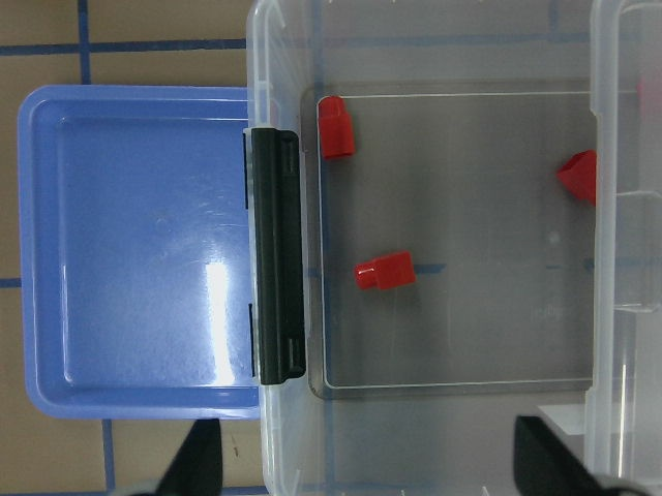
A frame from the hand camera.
Q1. What depth does the camera see the spot at pixel (101, 168) at? I need it in inches.
A1. ~19.4 inches

Q2. How far does the spot at pixel (534, 446) lie from the point of view of this shot? I need it in inches.
A2. ~5.2 inches

Q3. Straight-line distance, the spot at pixel (101, 168) to the spot at pixel (419, 81)? I need it in inches.
A3. ~13.3 inches

Q4. the depth at the spot at pixel (401, 473)? I need it in inches.
A4. ~20.5 inches

